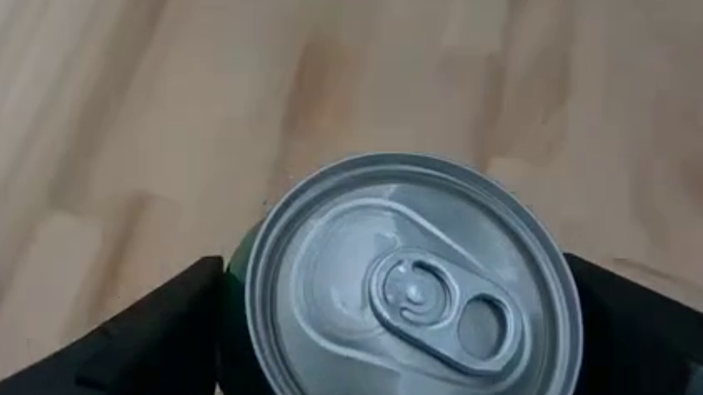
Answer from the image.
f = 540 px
pixel [227, 30] / pixel [274, 154] distance (meters): 0.105
range offset pixel [412, 25] behind pixel [358, 207] (meters): 0.299
pixel [430, 42] distance from viewpoint (meters): 0.392
distance camera to pixel [582, 152] (meters): 0.367
pixel [227, 30] depth (meters): 0.387
depth to pixel [337, 19] (meters): 0.395
pixel [274, 154] observed depth (meters): 0.356
3D distance between pixel [430, 42] and pixel [337, 19] (meters): 0.070
